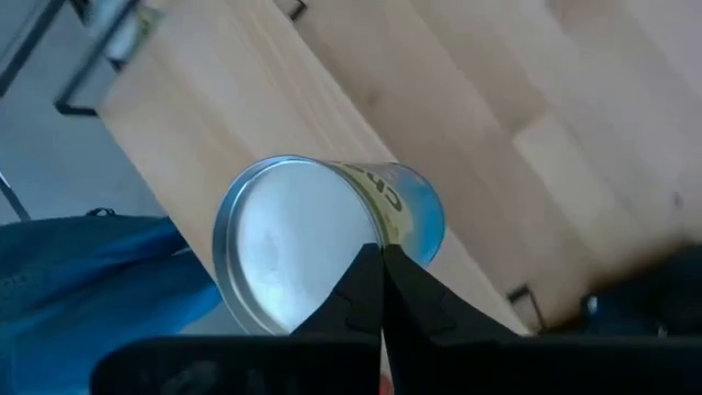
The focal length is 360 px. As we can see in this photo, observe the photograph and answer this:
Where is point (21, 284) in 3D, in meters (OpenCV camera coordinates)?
(-0.580, 0.157, 0.623)

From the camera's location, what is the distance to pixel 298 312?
0.13 metres

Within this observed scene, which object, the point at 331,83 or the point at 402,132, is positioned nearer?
the point at 331,83

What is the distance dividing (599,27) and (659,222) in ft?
0.63

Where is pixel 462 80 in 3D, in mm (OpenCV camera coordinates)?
(118, -120, 367)

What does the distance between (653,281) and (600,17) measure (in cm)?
24.5

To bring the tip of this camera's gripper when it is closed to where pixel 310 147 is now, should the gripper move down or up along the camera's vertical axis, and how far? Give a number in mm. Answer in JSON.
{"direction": "up", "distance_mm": 56}

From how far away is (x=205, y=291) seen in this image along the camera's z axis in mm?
955

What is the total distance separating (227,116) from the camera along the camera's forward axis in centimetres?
29.2

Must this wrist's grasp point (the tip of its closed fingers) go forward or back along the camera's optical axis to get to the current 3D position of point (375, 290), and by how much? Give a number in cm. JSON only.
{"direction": "back", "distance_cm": 3.9}

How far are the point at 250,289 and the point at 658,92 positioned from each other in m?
0.39

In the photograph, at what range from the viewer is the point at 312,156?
0.898ft

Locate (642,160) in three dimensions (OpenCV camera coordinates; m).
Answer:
(0.275, -0.033, 0.330)

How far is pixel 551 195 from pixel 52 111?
6.707 feet

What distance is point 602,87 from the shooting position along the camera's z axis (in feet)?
1.08

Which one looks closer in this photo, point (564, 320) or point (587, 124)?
point (587, 124)

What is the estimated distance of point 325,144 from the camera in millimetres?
269

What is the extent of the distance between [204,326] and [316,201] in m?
1.70

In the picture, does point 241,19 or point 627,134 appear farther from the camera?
point 627,134

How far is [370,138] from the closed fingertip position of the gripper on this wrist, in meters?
0.16

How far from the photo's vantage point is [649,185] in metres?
0.33

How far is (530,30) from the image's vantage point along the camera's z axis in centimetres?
34.0

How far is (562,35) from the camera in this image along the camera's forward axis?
0.33m

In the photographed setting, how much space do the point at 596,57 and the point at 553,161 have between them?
10.1cm

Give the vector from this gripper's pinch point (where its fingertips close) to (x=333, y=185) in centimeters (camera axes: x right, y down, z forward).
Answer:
(-1.6, -2.2, 1.0)

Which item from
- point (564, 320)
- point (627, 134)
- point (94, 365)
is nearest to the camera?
point (627, 134)

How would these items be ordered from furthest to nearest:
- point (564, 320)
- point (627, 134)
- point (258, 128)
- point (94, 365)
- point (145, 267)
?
point (145, 267)
point (94, 365)
point (564, 320)
point (627, 134)
point (258, 128)
